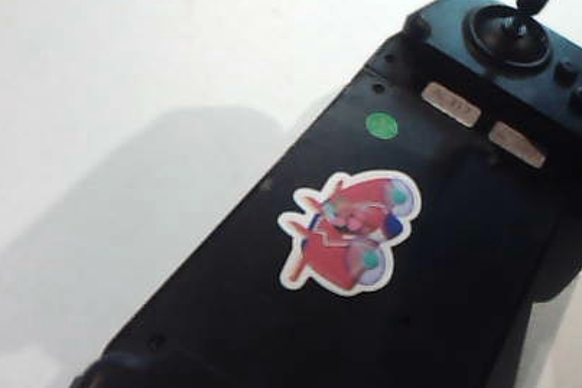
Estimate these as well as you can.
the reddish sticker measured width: 0.033 metres.
